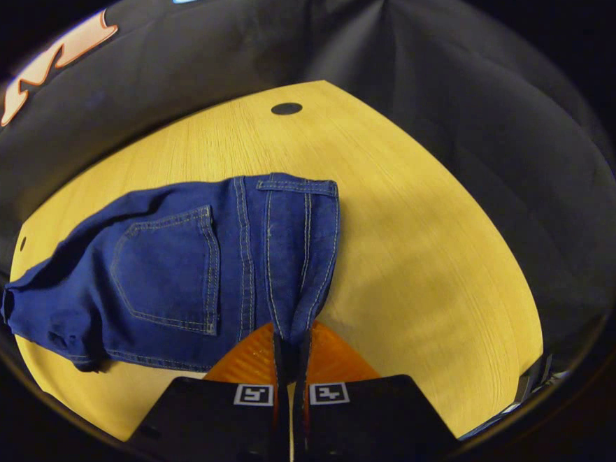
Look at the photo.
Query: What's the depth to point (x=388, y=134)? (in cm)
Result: 29.9 cm
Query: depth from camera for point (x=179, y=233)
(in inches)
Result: 6.7 in
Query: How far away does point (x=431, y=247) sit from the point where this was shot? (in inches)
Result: 7.6 in
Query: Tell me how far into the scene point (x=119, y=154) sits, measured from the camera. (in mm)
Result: 354 mm
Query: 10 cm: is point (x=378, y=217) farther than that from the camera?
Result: Yes
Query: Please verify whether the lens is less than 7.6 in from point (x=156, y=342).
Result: Yes
